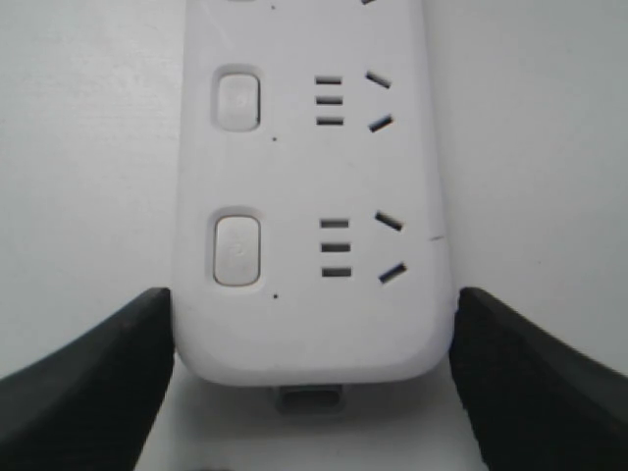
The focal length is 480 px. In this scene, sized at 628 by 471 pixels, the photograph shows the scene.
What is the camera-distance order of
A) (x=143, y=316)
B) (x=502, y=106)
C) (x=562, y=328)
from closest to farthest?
(x=143, y=316) < (x=562, y=328) < (x=502, y=106)

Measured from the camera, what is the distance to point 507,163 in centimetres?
17.1

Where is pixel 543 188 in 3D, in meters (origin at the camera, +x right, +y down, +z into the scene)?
(0.080, -0.009, 0.169)

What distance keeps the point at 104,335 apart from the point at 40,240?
0.234ft

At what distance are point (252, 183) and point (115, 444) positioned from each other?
0.067m

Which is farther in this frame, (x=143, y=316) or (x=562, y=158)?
(x=562, y=158)

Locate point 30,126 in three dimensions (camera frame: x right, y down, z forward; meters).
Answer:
(-0.092, -0.029, 0.159)

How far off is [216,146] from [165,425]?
0.258ft

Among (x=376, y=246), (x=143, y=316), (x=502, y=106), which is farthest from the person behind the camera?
(x=502, y=106)

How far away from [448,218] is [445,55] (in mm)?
64

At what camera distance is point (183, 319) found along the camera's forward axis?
117 millimetres

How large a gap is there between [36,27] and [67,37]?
0.011 metres

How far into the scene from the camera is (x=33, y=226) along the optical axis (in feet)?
0.490

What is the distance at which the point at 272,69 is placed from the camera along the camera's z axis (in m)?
0.141

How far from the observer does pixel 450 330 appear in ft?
0.396

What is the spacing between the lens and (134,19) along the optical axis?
0.174m

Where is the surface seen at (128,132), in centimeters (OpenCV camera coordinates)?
(-6.1, -2.7, 16.1)

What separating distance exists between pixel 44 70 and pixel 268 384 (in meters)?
0.130

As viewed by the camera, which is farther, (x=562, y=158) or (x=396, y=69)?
(x=562, y=158)

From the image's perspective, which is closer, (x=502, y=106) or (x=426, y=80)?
(x=426, y=80)

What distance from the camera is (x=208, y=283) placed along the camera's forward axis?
12.0 centimetres

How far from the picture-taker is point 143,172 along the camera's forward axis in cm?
15.8

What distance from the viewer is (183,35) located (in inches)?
6.84
